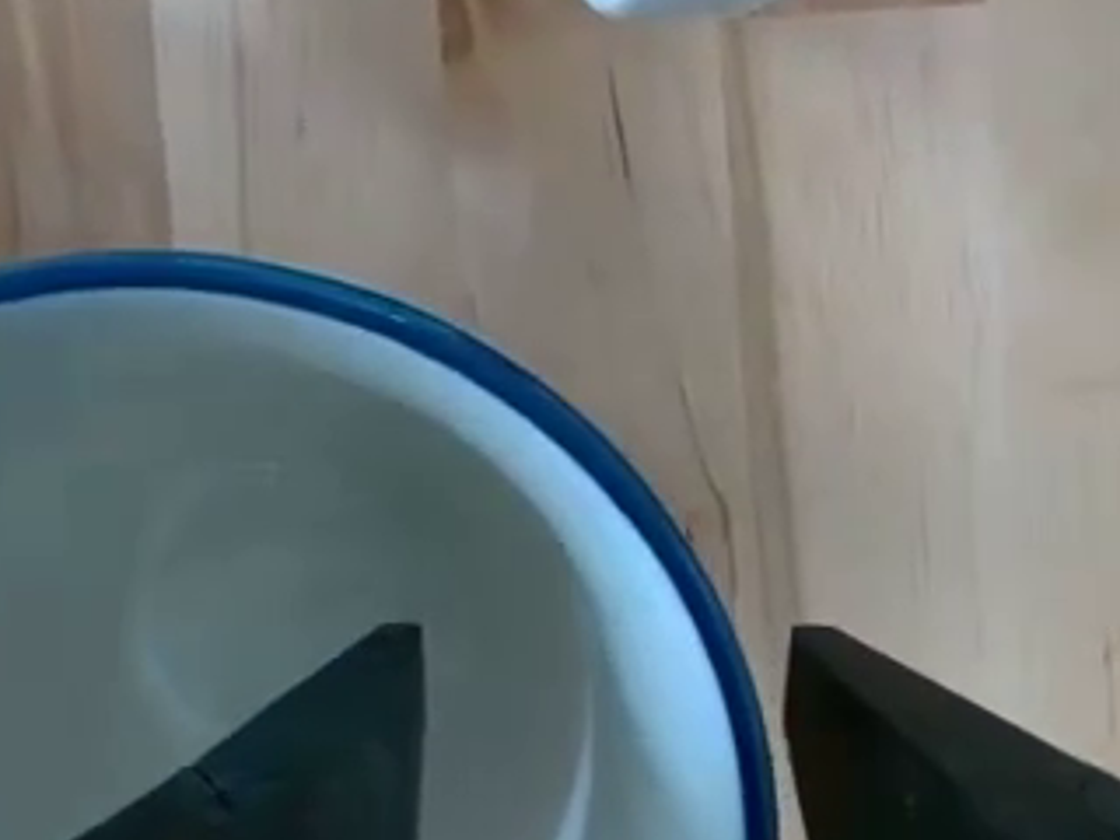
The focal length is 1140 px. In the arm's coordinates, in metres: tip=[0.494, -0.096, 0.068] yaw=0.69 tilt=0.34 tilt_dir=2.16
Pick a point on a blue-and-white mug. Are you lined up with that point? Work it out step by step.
Blue-and-white mug: pixel (47, 512)
Spot straight below the gripper: (623, 681)
Offset right in the picture: about -0.061 m
Offset up in the picture: about 0.015 m
Picture right, in the arm's axes = (cos(yaw), sin(yaw)) = (cos(0.69), sin(0.69)) = (0.771, 0.637)
Picture up, in the arm's axes = (-sin(yaw), cos(yaw)) = (-0.637, 0.771)
Move = offset right * picture right + offset up * picture up = -0.061 * (0.771, 0.637) + 0.015 * (-0.637, 0.771) = (-0.057, -0.027) m
Target = tip + move = (0.494, -0.096) + (-0.057, -0.027) = (0.437, -0.123) m
Length of the move = sqrt((-0.057)^2 + (-0.027)^2) = 0.063 m
Lined up (within 0.02 m)? 0.063 >= 0.02, so no
